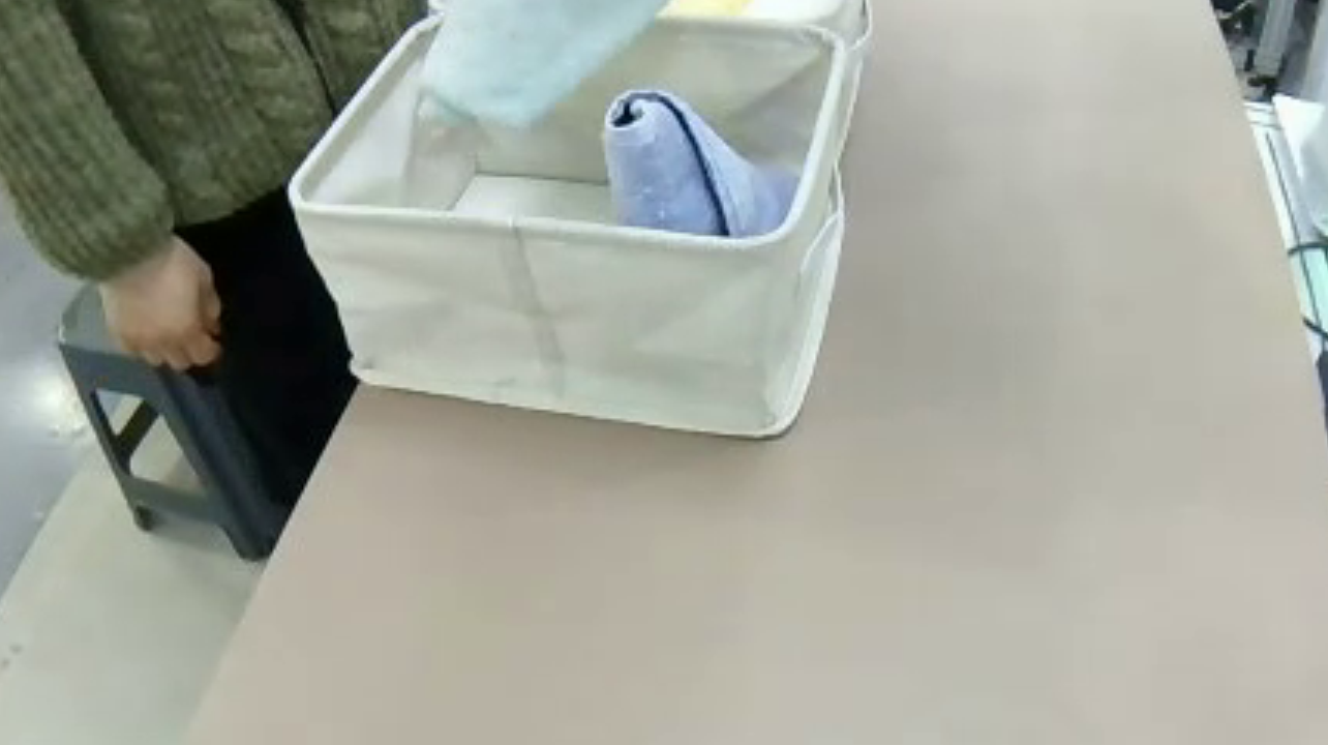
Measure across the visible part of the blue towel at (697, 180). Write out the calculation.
Actual size ≈ 5.7 cm
Opposite edges: (690, 234), (705, 123)
Size in the image = √((705 − 690)² + (234 − 123)²) = 112 px
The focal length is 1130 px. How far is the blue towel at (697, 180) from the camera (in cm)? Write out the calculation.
Depth = focal length × actual size ÷ size in the image = 1130 × 5.7 ÷ 112 = 57.5 cm
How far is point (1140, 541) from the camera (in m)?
0.557
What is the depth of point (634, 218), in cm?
54.7
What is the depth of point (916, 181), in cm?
74.2
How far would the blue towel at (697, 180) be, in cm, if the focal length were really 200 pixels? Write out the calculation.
Depth = focal length × actual size ÷ size in the image = 200 × 5.7 ÷ 112 = 10.2 cm
